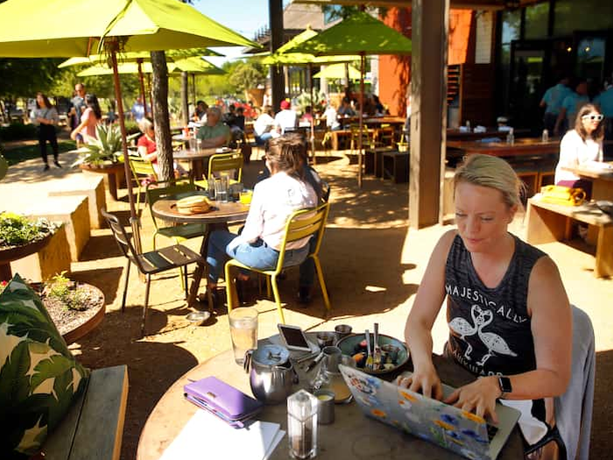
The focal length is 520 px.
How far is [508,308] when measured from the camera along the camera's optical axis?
1.67 metres

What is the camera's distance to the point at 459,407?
136 centimetres

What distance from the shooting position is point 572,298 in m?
4.12

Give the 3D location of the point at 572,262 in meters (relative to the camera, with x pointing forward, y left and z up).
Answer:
(4.95, -2.60, -0.32)

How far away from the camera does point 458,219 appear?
172 centimetres

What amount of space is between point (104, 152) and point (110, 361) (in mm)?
5643

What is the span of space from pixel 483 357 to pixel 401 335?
1921mm

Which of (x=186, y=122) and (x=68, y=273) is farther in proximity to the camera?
(x=186, y=122)

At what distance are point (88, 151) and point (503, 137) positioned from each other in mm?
7035

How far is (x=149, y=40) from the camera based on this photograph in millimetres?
4283

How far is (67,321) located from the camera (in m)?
3.02

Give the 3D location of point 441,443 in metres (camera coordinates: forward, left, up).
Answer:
(1.34, -0.36, -0.56)

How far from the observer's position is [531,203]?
5.31 meters

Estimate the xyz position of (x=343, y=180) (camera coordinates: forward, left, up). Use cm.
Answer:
(967, -70, 92)

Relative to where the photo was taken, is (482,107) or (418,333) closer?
(418,333)

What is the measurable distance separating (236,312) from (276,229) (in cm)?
173

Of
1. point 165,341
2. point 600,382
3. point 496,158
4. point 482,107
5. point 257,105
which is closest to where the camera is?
point 496,158

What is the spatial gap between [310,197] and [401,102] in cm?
1398

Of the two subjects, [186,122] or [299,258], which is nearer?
[299,258]

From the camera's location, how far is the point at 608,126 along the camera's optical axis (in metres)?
8.39

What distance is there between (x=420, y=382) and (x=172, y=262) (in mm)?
2775

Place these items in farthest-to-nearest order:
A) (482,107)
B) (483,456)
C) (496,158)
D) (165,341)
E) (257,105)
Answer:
1. (257,105)
2. (482,107)
3. (165,341)
4. (496,158)
5. (483,456)

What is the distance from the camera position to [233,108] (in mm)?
15485
